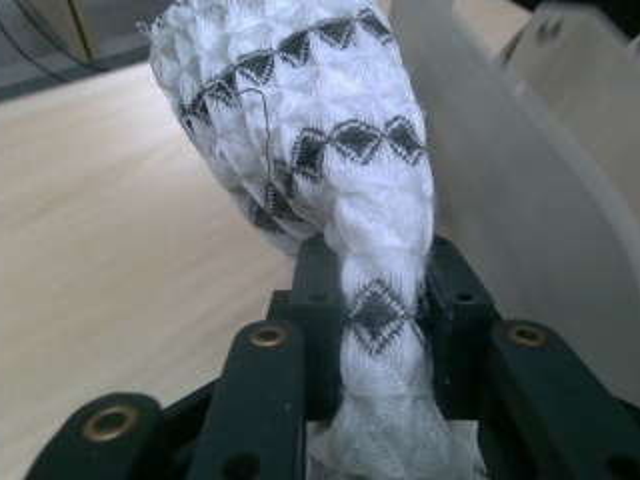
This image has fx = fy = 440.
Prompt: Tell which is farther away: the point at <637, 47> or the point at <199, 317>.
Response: My answer is the point at <199, 317>.

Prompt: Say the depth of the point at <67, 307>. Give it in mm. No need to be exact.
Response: About 229 mm from the camera.

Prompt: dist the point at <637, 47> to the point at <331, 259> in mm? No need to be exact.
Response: approx 176 mm

